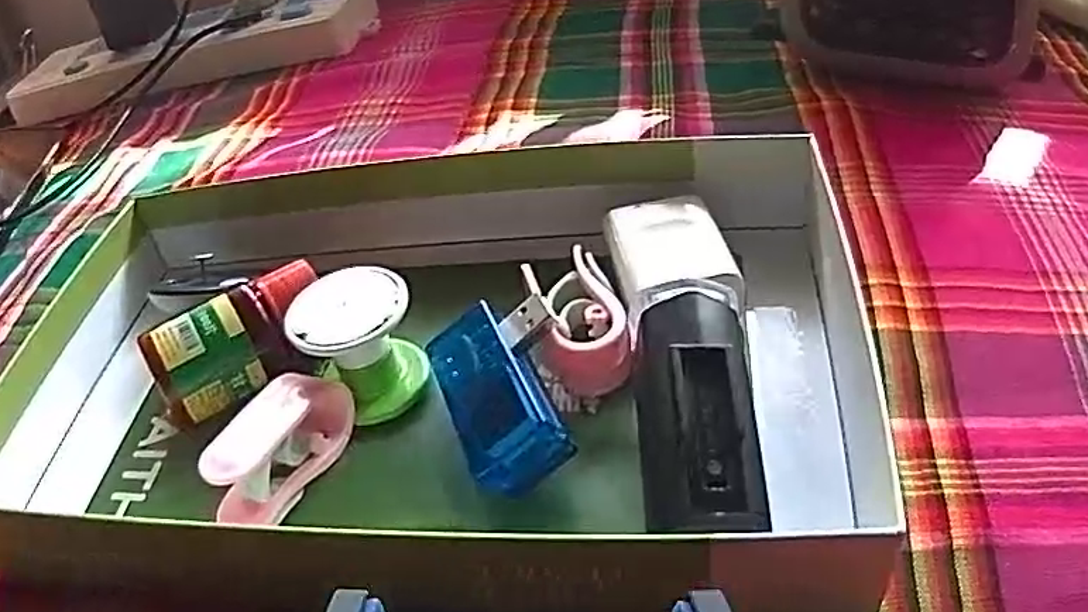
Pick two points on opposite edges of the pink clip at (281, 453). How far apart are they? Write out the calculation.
Actual size ≈ 2.6 cm
Opposite edges: (238, 413), (311, 480)
Apparent size = √((311 - 238)² + (480 - 413)²) = 99 px
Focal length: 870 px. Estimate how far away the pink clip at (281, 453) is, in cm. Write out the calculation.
Distance = focal length · actual size / apparent size = 870 · 2.6 / 99 = 22.8 cm
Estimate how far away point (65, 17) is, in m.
0.609
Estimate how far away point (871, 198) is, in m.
0.283
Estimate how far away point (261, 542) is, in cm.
17.8
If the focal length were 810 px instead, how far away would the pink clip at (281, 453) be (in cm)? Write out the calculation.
Distance = focal length · actual size / apparent size = 810 · 2.6 / 99 = 21.3 cm
